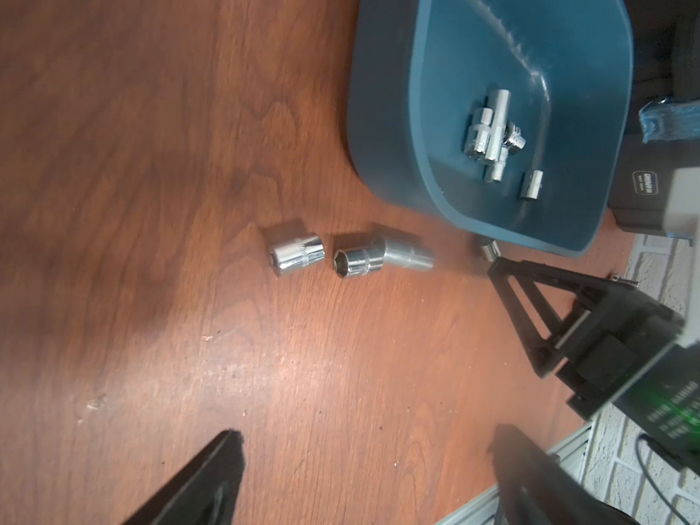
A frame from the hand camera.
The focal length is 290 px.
In the direction the gripper is pointing, how far off is the short socket near 294,254 in inches? A rough figure will do. Don't use digits.
Three inches.
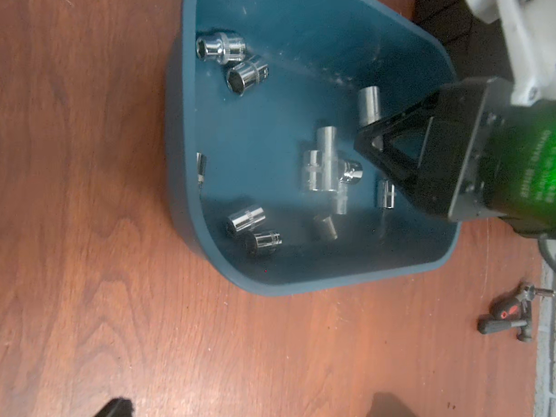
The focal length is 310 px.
In the direction the gripper is pointing, how far off is the short socket near 244,221 in inches? A rough figure will do. Don't use digits.
Five inches.
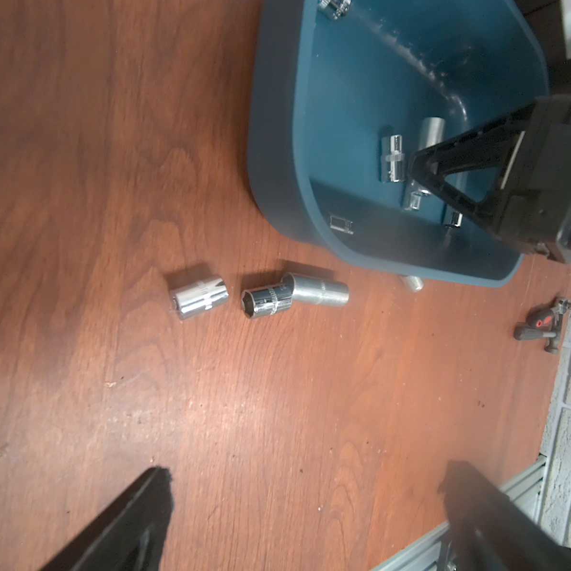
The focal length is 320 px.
In the direction the gripper is pointing, how far off is the short socket near 204,294 in inches? A rough figure will do. Don't use digits.
Three inches.
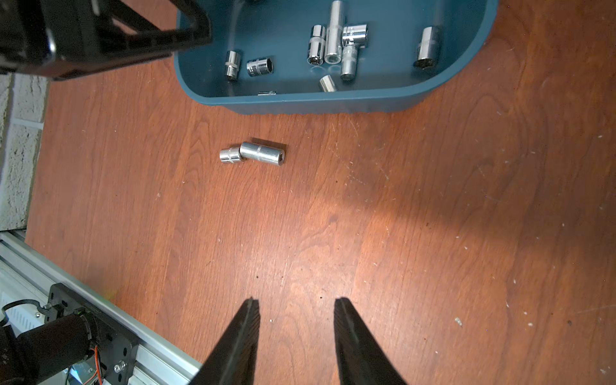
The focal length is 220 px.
In the direction the gripper is pointing, how far off is the shallow teal-blue plastic storage box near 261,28 in inches? A rough figure will do. Don't use digits.
Nine inches.
